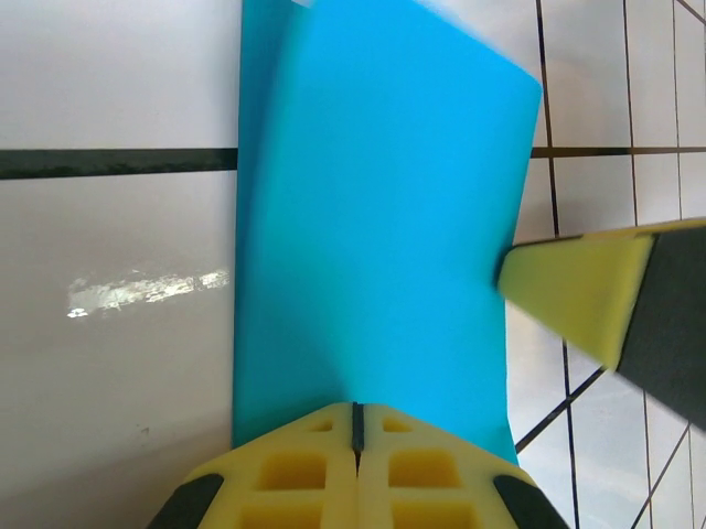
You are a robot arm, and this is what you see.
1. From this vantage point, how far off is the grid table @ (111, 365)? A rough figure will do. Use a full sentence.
The distance from the camera to the grid table @ (111, 365) comes out to 7 cm.
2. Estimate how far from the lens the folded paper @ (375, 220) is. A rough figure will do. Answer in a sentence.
Looking through the camera, the folded paper @ (375, 220) is about 10 cm away.
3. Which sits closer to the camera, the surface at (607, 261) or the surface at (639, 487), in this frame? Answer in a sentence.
When the surface at (607, 261) and the surface at (639, 487) are compared by distance to the camera, the closer is the surface at (607, 261).
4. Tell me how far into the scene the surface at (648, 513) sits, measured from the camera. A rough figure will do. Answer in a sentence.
Relative to the camera, the surface at (648, 513) sits at a depth of 25 cm.
